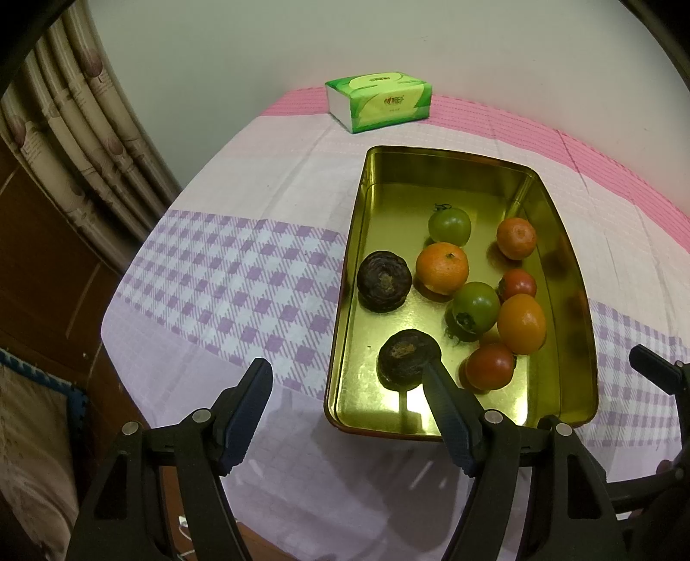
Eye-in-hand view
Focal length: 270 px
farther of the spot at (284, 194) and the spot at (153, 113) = the spot at (153, 113)
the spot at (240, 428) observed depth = 8cm
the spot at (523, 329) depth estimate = 14cm
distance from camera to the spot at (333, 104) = 33cm
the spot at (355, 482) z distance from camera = 14cm
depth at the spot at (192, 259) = 25cm
